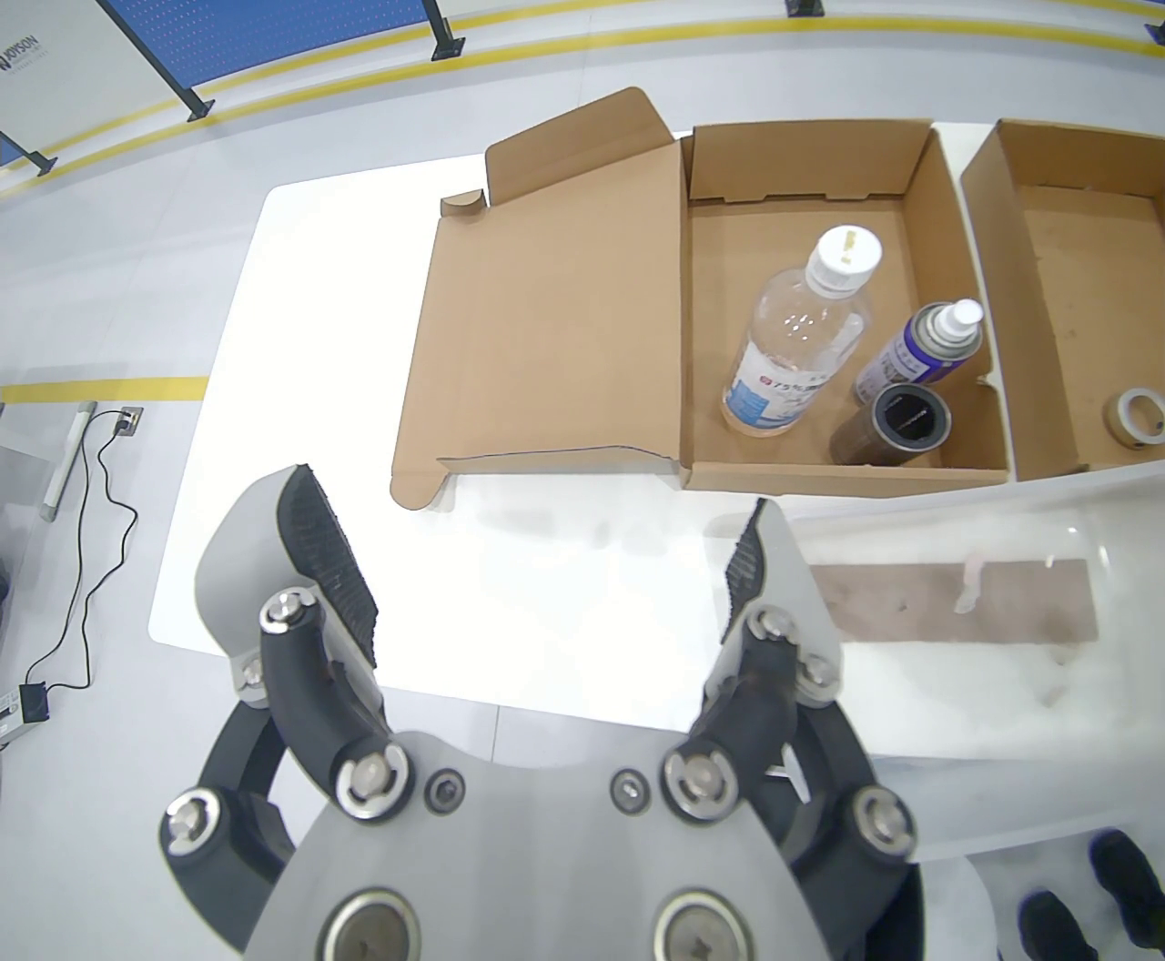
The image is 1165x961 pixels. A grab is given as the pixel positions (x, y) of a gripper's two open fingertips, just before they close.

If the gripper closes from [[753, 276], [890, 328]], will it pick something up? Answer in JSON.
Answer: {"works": true}

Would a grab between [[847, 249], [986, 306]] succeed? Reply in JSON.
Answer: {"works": false, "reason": "slips"}

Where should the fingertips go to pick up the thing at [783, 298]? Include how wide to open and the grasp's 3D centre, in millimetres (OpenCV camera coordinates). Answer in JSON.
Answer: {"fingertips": [[751, 268], [897, 327]], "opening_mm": 82, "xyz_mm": [147, -103, 231]}

